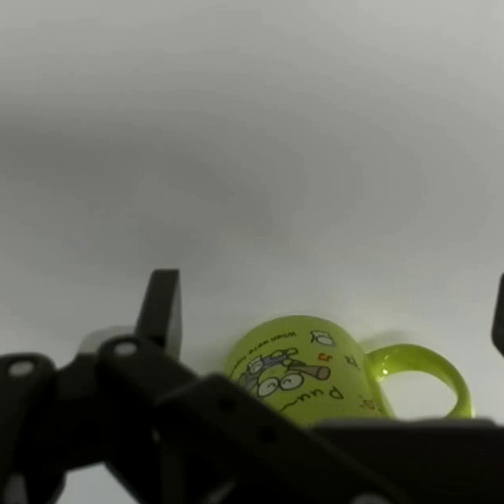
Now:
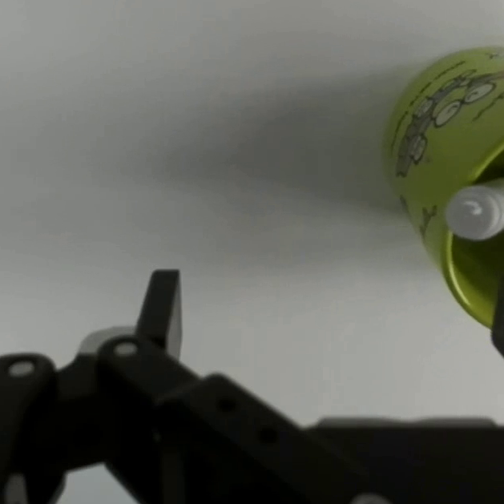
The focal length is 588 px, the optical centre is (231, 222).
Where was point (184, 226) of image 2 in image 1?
hidden
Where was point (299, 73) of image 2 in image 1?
hidden
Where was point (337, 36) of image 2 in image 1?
[209, 283]
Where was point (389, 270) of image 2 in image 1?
hidden
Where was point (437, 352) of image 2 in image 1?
out of view
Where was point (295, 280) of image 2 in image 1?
hidden
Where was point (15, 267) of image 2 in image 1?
out of view
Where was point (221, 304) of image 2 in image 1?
hidden
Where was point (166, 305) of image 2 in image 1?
on the gripper
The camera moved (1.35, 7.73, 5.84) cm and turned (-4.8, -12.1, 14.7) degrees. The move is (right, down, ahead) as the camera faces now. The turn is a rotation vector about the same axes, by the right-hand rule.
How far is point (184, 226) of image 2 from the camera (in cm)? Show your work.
Match in image 1: hidden, so can't triangulate
Depth by eye ≈ 28.4 cm
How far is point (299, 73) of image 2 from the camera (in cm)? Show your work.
Match in image 1: hidden, so can't triangulate
Depth by eye ≈ 25.0 cm
